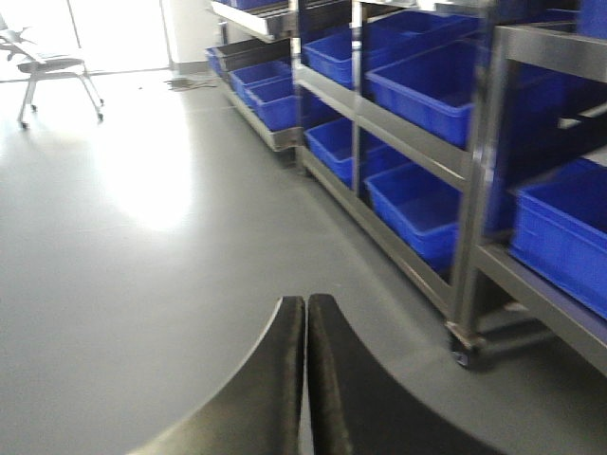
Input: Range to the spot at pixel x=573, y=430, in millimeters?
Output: Roughly 1117 mm.
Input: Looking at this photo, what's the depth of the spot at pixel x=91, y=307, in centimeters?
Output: Roughly 158.3 cm.
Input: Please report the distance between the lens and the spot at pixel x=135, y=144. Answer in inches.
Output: Roughly 118.7 in.
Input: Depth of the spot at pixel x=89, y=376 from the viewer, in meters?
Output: Roughly 1.310 m.
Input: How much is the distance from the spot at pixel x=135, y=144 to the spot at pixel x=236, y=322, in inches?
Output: Roughly 75.7 in.
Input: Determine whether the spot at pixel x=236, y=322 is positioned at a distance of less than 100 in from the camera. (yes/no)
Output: Yes.
